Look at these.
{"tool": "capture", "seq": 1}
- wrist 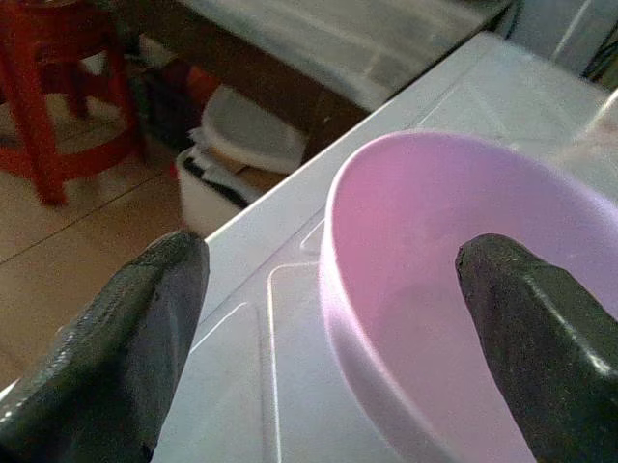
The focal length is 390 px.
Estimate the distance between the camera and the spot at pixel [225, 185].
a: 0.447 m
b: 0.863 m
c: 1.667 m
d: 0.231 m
b
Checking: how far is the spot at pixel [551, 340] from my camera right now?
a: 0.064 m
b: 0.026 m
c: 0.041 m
a
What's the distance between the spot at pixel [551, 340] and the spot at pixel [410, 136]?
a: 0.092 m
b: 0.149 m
a
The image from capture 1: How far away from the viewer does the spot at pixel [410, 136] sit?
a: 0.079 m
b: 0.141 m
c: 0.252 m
b
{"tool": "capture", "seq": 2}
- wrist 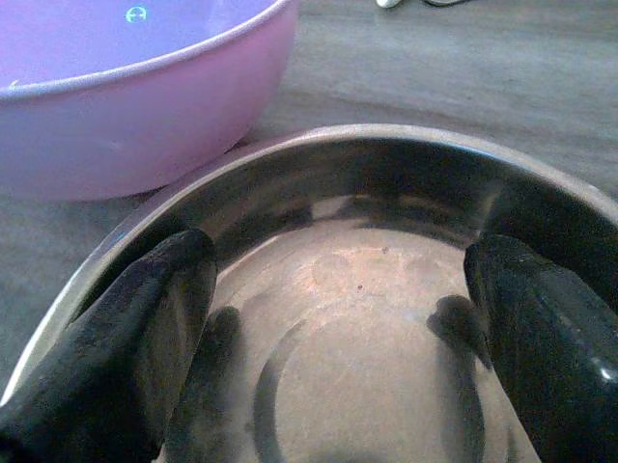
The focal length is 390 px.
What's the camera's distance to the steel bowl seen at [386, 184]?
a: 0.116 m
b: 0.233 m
a
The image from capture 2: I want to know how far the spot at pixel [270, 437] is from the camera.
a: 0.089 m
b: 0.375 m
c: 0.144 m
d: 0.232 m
a
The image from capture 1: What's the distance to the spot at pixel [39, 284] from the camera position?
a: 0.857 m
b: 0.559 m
a
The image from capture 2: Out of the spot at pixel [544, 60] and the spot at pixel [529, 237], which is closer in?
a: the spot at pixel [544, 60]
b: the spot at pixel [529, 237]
b
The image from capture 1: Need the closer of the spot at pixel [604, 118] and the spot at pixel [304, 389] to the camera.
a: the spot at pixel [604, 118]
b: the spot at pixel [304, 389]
b
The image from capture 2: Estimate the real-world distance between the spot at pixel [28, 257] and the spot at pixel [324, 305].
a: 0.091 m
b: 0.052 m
a
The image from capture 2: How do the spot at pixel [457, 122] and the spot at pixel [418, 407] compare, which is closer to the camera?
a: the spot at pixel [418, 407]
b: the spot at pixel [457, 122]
a
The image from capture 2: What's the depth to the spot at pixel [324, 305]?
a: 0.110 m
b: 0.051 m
a
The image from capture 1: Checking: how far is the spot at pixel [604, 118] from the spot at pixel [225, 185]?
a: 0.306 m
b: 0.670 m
b
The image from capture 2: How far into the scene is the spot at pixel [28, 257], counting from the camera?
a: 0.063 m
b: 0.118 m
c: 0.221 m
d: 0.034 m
b
